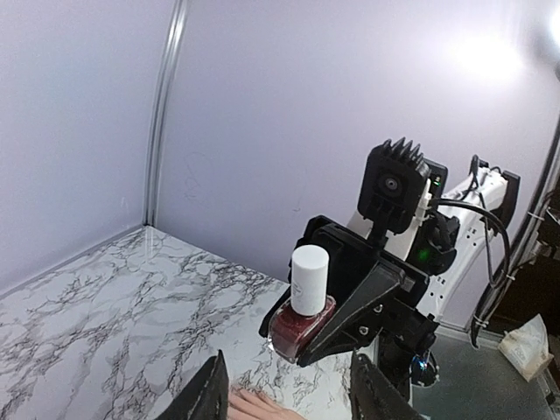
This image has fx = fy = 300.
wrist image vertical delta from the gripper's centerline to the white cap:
Up: 19 millimetres.
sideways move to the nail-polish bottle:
Right: 8 millimetres.
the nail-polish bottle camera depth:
137 millimetres.
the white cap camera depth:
124 millimetres.
